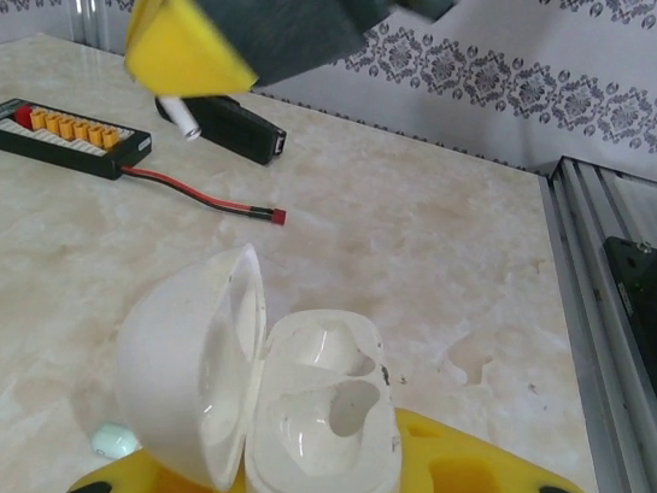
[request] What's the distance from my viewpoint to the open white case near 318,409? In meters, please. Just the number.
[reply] 0.068
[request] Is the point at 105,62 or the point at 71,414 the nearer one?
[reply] point at 71,414
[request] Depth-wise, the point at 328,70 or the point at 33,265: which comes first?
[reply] point at 33,265
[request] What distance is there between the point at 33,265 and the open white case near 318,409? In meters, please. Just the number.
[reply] 0.307
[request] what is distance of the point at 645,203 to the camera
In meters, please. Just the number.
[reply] 0.578
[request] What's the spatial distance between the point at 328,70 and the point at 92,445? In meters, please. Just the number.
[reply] 0.589
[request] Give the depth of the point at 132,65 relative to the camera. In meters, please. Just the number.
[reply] 0.140
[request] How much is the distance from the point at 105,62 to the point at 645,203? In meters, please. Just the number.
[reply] 0.709
